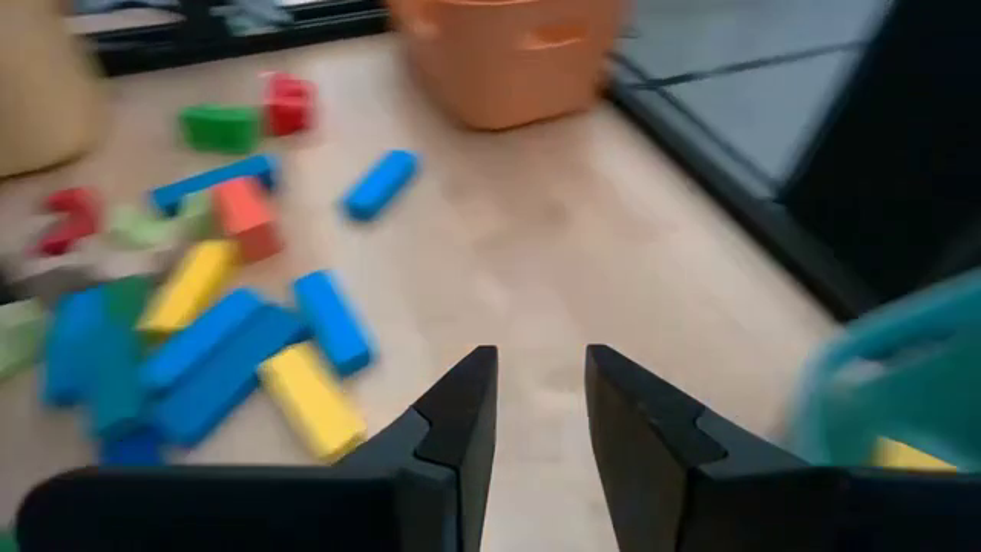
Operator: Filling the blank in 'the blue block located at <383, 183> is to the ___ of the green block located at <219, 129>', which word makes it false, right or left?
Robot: left
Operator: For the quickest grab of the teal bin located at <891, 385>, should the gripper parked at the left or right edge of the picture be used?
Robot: right
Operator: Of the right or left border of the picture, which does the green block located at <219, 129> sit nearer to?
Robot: left
